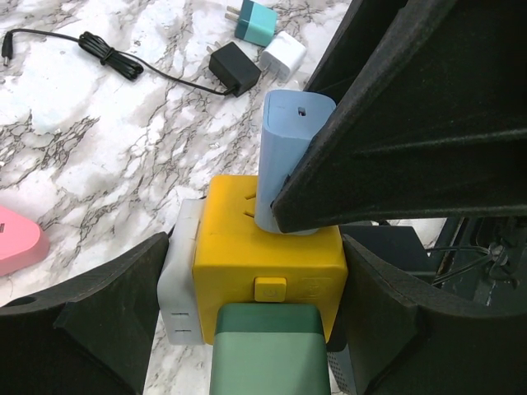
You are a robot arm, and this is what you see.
### To bring the teal plug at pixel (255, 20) toward the pink power strip, should the gripper drag it leftward in the image?
Yes

### A time-of-flight sensor at the camera times light round trips. Which gives the longer round trip: the teal plug or the pink power strip?
The teal plug

### If the pink power strip and the teal plug traded places, would the pink power strip then be on the right or left of the teal plug in the photo?
Right

### Ranking the objects by how close they appear to the image's bottom edge, closest first, does the pink power strip rank above the teal plug?
Yes

### Reading the picture upward from its lower edge, which comes last, the pink power strip or the white adapter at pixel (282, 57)?
The white adapter

